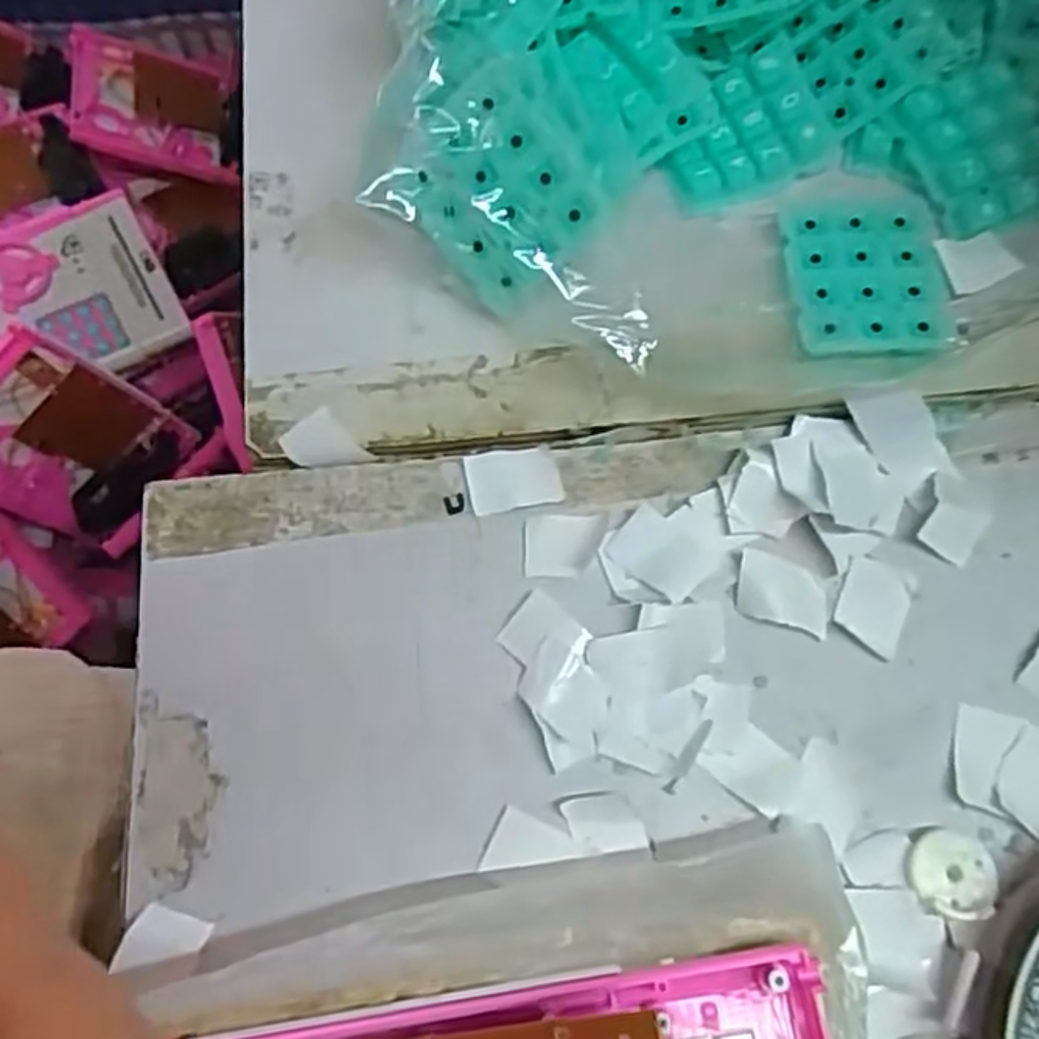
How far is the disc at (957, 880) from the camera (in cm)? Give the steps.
Endpoints: (906, 875), (998, 875)
Real span ≈ 2.5 cm
Apparent span = 998 − 906 = 92 px
Focal length ≈ 930 px
Distance from the camera = focal length × real span / apparent span = 930 × 2.5 / 92 = 25.3 cm
